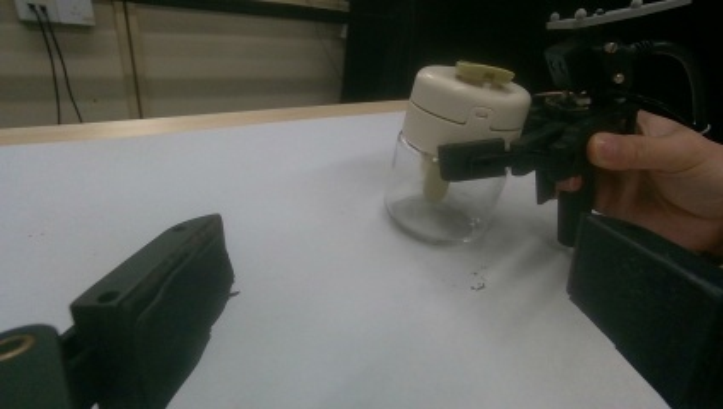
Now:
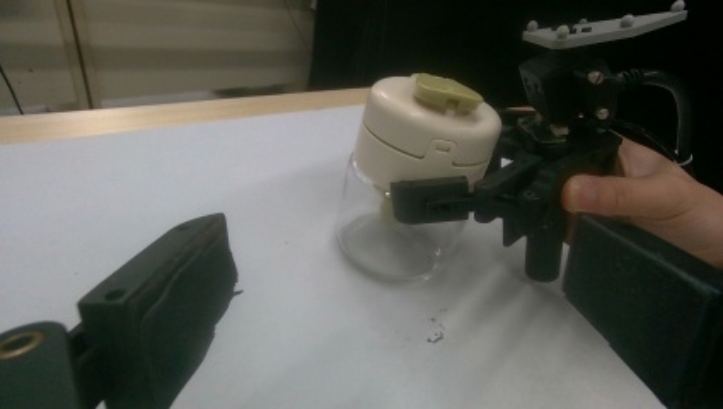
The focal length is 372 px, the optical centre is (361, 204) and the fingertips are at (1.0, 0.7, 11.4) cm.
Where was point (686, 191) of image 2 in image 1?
[699, 145]
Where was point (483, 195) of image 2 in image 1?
[518, 150]
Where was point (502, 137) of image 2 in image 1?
[532, 112]
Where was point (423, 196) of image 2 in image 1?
[467, 155]
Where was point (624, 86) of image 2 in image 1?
[637, 54]
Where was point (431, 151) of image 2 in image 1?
[472, 117]
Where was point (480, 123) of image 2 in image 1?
[512, 94]
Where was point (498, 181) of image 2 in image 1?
[531, 139]
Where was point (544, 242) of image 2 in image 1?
[574, 208]
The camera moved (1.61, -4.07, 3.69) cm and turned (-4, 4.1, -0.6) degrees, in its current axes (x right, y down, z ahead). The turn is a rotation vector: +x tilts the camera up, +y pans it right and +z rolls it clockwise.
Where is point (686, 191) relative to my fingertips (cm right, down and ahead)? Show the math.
Match in image 1: (699, 145)
Lens distortion: small
With the camera's turn undone = (699, 145) rotated by (4, -4.1, 0.6) degrees = (658, 126)
Disparity in y = 126 - 191 = -65 px
Pixels from centre = 126 - 204 = -78 px
Depth = (focal length × move down - pixels from centre × move ahead) / disparity = (372 × (-4.07) - (-78) × 3.69) / (-65) = (-1514.04 - (-287.82)) / (-65) = -1226.22 / (-65) = 18.9 cm
Right of the camera ≈ 16.7 cm
Down from the camera ≈ -0.7 cm
From the fingertips = (right, down, depth) - fingertips = (16.7, -0.7, 18.9) - (1.0, 0.7, 11.4) = (15.7, -1.4, 7.5) cm
Would closing now pinch that exact spot? no
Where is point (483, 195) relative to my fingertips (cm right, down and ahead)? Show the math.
Match in image 1: (518, 150)
Lens distortion: small
With the camera's turn undone = (518, 150) rotated by (4, -4.1, 0.6) degrees = (490, 126)
Disparity in y = 126 - 195 = -69 px
Pixels from centre = 126 - 204 = -78 px
Depth = (focal length × move down - pixels from centre × move ahead) / disparity = (372 × (-4.07) - (-78) × 3.69) / (-69) = (-1514.04 - (-287.82)) / (-69) = -1226.22 / (-69) = 17.8 cm
Right of the camera = (x - centre x) × depth / focal length = (483 - 361) × 17.8 / 372 = 5.8 cm
Down from the camera = (y - centre y) × depth / focal length = (195 - 204) × 17.8 / 372 = -0.4 cm
From the fingertips = (right, down, depth) - fingertips = (5.8, -0.4, 17.8) - (1.0, 0.7, 11.4) = (4.8, -1.1, 6.4) cm
Would closing now pinch that exact spot? no
